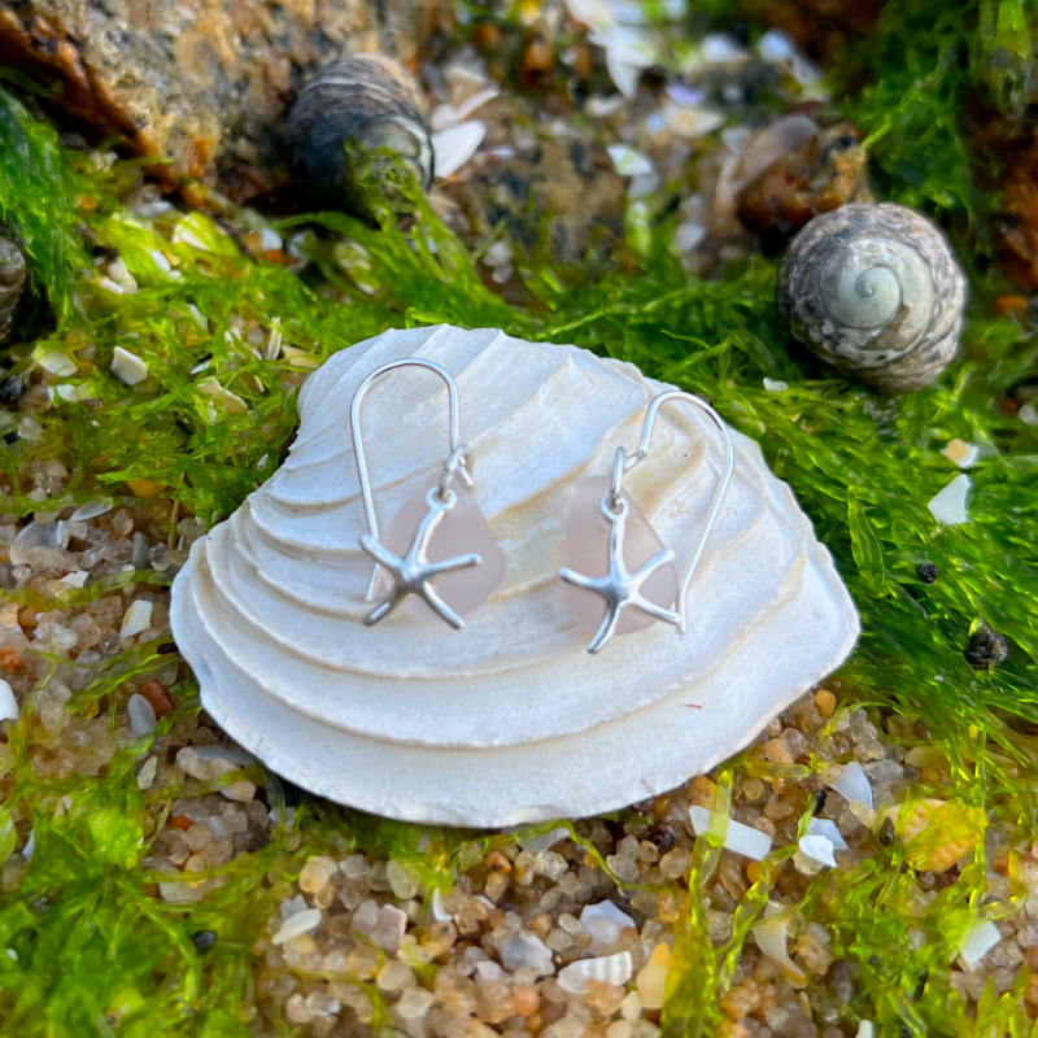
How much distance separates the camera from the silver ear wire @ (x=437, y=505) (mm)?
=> I'd estimate 148 mm.
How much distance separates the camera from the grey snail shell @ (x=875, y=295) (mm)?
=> I'd estimate 189 mm.
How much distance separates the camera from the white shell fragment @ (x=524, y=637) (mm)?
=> I'd estimate 151 mm.
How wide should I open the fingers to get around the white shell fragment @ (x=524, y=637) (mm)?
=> Looks like 74 mm.
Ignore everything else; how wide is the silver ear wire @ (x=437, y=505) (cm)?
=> It's about 1.1 cm across.
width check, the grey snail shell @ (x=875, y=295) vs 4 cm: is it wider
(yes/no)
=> No.
